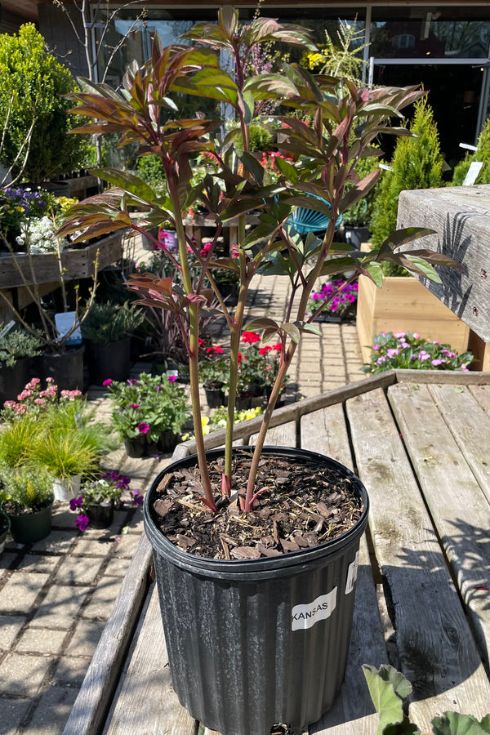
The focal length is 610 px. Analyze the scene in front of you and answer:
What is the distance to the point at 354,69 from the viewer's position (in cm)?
910

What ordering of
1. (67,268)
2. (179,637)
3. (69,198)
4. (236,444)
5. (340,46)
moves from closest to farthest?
(179,637), (236,444), (67,268), (69,198), (340,46)

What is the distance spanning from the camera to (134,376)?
4.88 m

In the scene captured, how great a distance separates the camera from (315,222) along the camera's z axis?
6.57 meters

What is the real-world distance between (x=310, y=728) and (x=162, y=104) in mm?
1241

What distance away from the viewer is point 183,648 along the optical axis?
1.23 meters

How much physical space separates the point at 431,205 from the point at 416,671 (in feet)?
3.32

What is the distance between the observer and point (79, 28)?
9.48 metres

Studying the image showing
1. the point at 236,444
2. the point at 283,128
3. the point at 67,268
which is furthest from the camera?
the point at 67,268

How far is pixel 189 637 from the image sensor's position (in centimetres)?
120

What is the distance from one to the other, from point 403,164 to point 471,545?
12.3 feet

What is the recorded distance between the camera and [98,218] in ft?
3.65

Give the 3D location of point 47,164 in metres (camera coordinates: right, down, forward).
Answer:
(-1.61, -1.65, 4.96)

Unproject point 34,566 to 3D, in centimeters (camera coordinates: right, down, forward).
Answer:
(-96, 91, 279)

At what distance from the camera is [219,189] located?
4.00 feet

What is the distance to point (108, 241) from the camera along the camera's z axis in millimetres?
4801

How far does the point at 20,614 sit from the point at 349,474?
69.7 inches

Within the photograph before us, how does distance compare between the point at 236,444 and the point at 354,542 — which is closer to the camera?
the point at 354,542

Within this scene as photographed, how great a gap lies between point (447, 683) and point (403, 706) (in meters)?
0.36

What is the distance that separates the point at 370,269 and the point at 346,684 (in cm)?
92

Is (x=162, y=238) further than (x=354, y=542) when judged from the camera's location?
Yes

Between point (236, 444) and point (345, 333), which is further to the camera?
point (345, 333)

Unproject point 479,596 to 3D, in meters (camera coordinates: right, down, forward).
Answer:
(0.60, 0.59, 1.57)
